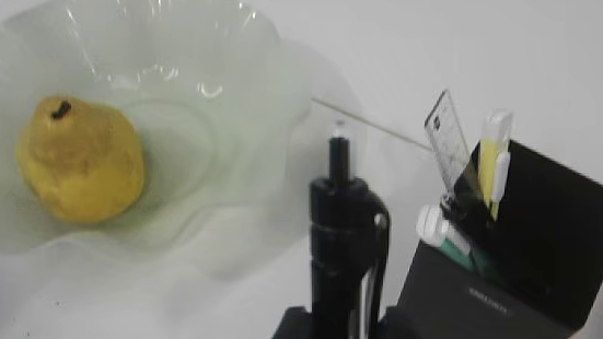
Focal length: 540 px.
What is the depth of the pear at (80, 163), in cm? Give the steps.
Physical size: about 7.0 cm
Edges: (66, 221), (96, 103)
Apparent size = sqrt((96 - 66)^2 + (221 - 103)^2) = 122 px
Distance = focal length * physical size / apparent size = 540 * 7.0 / 122 = 31.0 cm
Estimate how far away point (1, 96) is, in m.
0.35
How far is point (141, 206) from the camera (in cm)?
34.9
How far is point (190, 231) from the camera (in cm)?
34.3
